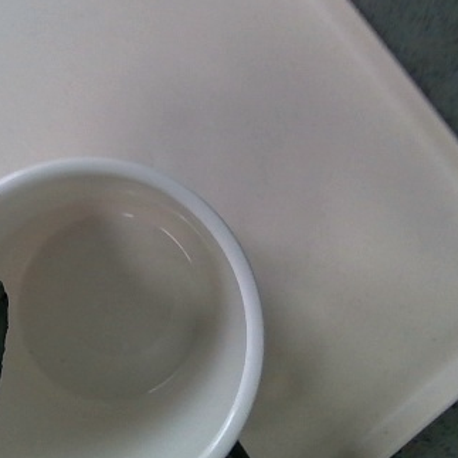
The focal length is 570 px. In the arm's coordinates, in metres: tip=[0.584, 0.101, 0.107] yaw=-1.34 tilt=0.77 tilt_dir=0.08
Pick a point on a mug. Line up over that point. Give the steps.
Mug: pixel (128, 387)
Going straight down, the gripper lands at: (163, 306)
Gap right in the picture ≈ -0.014 m
Gap up in the picture ≈ -0.033 m
Picture right, in the arm's axes = (cos(yaw), sin(yaw)) = (cos(-1.34), sin(-1.34)) = (0.229, -0.973)
Picture up, in the arm's axes = (-sin(yaw), cos(yaw)) = (0.973, 0.229)
Move = gap right · picture right + gap up · picture up = -0.014 · (0.229, -0.973) + (-0.033) · (0.973, 0.229) = (-0.035, 0.006) m
Target = tip + move = (0.584, 0.101) + (-0.035, 0.006) = (0.549, 0.107) m
Length of the move = √((-0.035)² + 0.006²) = 0.036 m
Lined up before moving (within 0.02 m)? 0.036 ≥ 0.02, so no
